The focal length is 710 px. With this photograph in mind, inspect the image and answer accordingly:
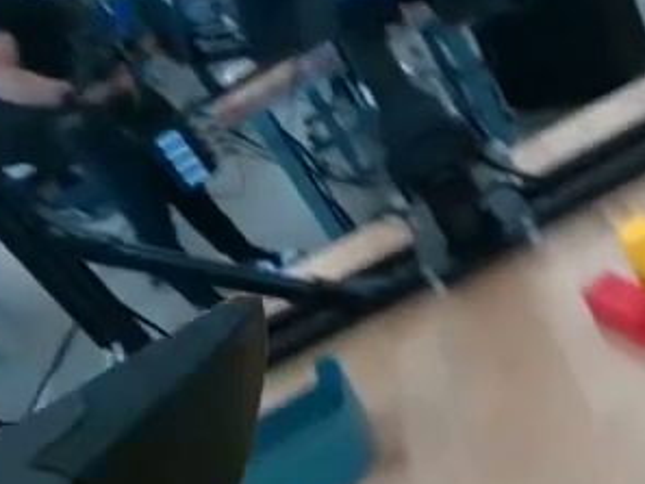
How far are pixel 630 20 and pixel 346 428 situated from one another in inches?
91.90

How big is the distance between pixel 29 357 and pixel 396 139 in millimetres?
3219

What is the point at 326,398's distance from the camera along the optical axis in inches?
23.98

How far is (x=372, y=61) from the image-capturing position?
0.633 meters

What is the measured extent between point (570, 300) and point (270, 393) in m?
0.305

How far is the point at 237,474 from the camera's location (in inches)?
3.80

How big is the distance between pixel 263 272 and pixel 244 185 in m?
2.797

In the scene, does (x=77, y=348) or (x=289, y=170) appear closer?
(x=289, y=170)

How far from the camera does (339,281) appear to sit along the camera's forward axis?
28.80 inches

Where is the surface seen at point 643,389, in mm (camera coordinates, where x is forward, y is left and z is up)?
(464, -221, -102)

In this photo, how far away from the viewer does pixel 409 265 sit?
28.48 inches

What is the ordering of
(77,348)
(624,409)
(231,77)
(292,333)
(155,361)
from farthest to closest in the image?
1. (77,348)
2. (231,77)
3. (292,333)
4. (624,409)
5. (155,361)

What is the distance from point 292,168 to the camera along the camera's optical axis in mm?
2052

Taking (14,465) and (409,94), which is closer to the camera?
(14,465)

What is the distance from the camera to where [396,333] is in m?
0.677

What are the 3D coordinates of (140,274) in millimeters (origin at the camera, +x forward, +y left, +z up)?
(722, 175, -31)

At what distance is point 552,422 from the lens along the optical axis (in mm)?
488
